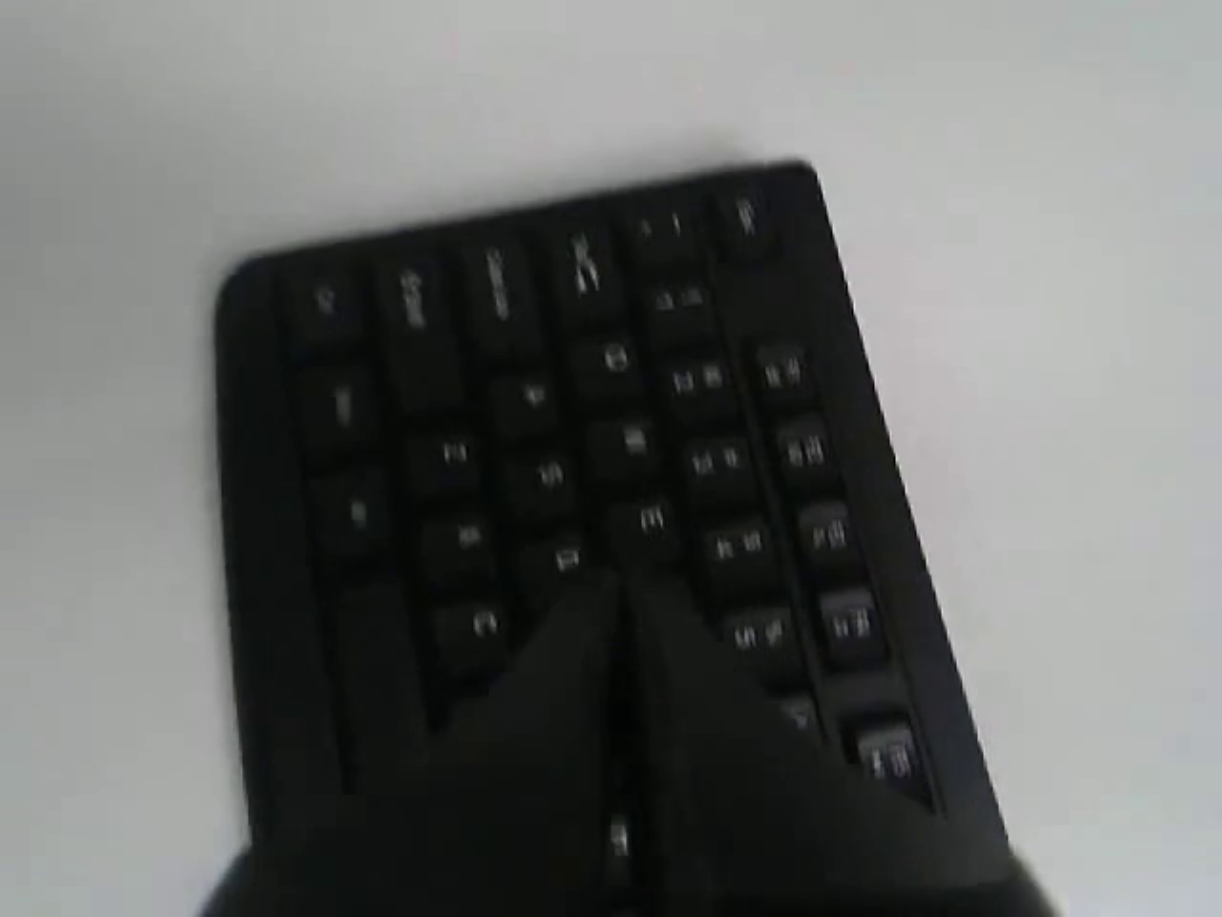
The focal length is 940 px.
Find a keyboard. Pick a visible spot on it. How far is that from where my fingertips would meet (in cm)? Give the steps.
Where the fingertips would meet: pixel (621, 682), depth: about 12.0 cm
Keyboard: pixel (482, 409), depth: about 20.1 cm
Forward = object depth - fingertip depth = 20.1 - 12.0 = 8.1 cm
Right of the fingertips: about -2.9 cm
Down from the fingertips: about -3.6 cm
Total distance = sqrt(forward^2 + right^2 + down^2) = sqrt(8.1^2 + (-2.9)^2 + (-3.6)^2) = 9.3 cm
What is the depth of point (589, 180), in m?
0.233
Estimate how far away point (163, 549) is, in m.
0.210
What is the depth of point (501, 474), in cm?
19.8
